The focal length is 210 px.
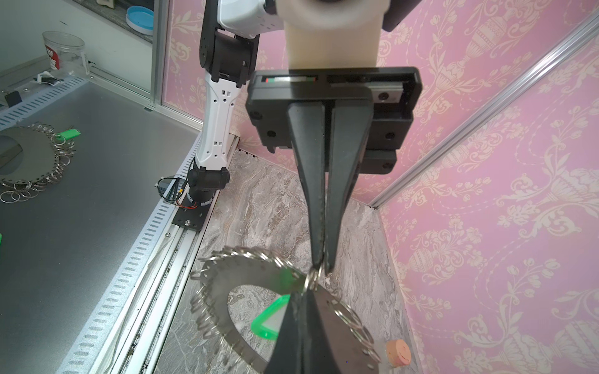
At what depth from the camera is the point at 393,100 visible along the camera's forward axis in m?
0.129

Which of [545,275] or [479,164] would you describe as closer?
[545,275]

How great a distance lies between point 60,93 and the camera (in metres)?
0.577

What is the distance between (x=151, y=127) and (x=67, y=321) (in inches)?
19.62

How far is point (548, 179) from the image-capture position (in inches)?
21.77

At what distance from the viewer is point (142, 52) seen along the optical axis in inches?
26.60

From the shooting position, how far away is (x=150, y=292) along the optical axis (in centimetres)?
43.1

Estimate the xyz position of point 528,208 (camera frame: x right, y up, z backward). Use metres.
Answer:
(0.617, -0.066, -0.571)

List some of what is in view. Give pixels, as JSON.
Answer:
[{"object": "keyring", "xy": [233, 269]}]

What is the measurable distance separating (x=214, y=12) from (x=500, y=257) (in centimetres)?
86.7

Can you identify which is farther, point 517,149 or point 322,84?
point 517,149

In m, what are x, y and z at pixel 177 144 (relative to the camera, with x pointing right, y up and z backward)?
(-0.397, 0.115, -0.675)

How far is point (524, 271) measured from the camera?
21.01 inches

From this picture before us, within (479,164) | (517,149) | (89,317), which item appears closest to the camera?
(89,317)

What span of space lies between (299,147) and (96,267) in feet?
1.735

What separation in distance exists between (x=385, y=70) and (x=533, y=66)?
0.893m

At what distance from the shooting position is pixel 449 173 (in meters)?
0.811

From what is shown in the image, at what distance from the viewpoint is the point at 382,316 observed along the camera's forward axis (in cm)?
68.3
